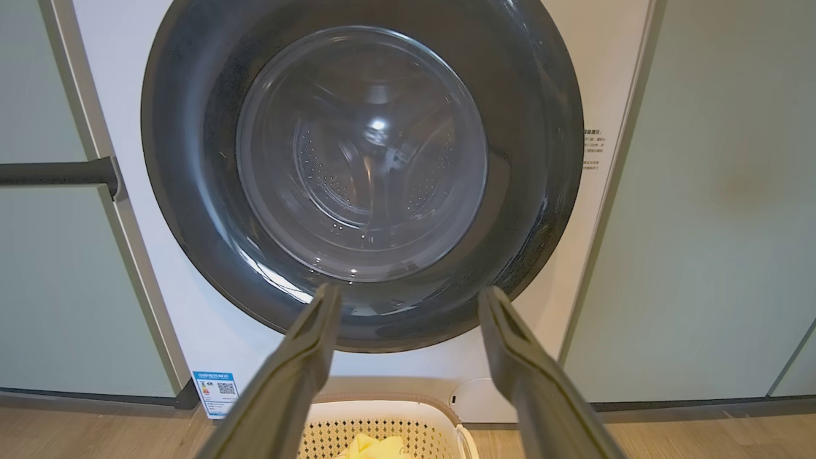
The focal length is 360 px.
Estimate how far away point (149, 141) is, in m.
0.38
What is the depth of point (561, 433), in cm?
6.4
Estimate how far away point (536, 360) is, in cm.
7.7
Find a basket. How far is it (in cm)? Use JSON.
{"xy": [387, 416], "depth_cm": 54.5}
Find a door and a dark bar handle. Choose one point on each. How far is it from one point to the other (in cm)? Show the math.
Door: at (361, 163), depth ≈ 43.7 cm
Dark bar handle: at (28, 173), depth ≈ 42.2 cm
Gap in the image plane ≈ 42.2 cm
Depth gap = 43.7 - 42.2 = 1.5 cm
Distance = √(gap in the image plane² + depth gap²) = √(42.2² + 1.5²) = 42.2 cm
